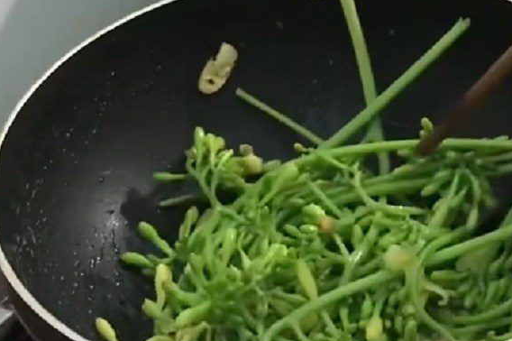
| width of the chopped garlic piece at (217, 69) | 0.5 in. |
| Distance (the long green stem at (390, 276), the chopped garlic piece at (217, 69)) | 6.3 in. |
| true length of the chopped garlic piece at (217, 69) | 1.0 in. |
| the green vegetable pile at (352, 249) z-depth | 23.7 in. |
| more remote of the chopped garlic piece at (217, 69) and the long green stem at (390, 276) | The chopped garlic piece. |
